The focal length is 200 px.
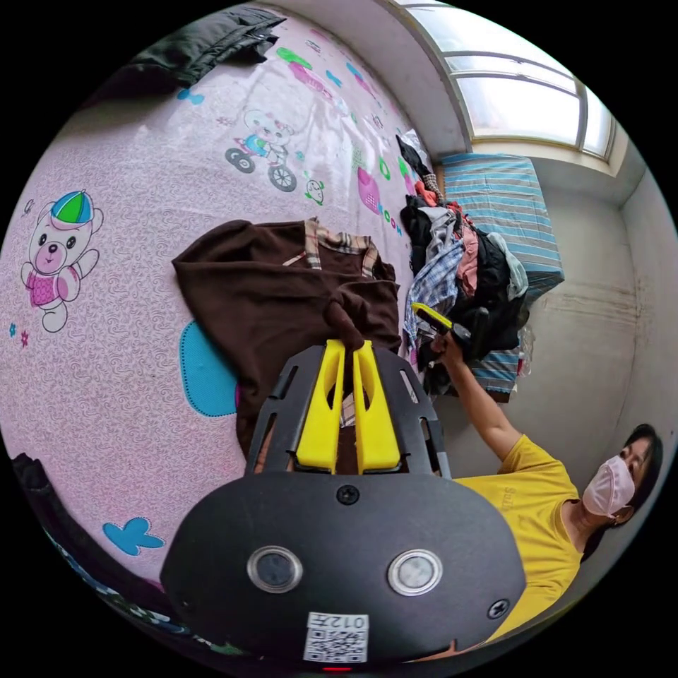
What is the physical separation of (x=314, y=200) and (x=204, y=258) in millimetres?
247

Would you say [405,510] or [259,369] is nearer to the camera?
[405,510]

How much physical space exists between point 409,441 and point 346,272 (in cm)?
38.1

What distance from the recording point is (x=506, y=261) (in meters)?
0.807

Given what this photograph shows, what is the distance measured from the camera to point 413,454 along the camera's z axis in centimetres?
6.1

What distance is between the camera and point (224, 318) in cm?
21.6

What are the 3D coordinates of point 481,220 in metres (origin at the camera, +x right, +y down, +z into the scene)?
(1.146, -1.003, 1.193)

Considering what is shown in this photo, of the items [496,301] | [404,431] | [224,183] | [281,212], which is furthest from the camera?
[496,301]

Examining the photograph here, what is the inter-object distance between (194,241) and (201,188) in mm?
79

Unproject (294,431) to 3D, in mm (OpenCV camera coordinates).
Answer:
(-18, 33, 69)

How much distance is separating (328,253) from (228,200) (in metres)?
0.208

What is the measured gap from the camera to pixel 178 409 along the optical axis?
0.586 feet

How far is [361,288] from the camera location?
429mm

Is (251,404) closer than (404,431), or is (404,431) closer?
(404,431)

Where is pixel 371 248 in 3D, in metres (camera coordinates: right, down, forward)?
(0.072, -0.231, 0.451)

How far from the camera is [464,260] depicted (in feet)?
2.514

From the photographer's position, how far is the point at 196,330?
7.70 inches

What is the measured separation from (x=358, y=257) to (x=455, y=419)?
2.597m

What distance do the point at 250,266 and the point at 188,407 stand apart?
0.192 meters

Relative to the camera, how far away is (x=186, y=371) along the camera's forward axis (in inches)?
7.41

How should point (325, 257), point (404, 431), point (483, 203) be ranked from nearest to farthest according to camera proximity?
point (404, 431) < point (325, 257) < point (483, 203)

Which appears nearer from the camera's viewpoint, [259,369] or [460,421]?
[259,369]

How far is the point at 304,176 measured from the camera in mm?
292
